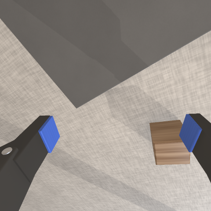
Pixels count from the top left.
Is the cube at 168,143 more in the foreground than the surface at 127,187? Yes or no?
yes
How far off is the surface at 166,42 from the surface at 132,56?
Around 2.8 cm, point to point.
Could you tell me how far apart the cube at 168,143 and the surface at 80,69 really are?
About 11.3 cm, straight-line.
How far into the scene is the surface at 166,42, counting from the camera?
I'd say 9.0 cm.
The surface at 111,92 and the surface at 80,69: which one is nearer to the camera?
The surface at 80,69 is nearer the lens.
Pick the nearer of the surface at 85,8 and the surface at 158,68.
The surface at 85,8 is nearer.
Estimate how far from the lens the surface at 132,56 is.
Roughly 10.0 cm from the viewpoint.
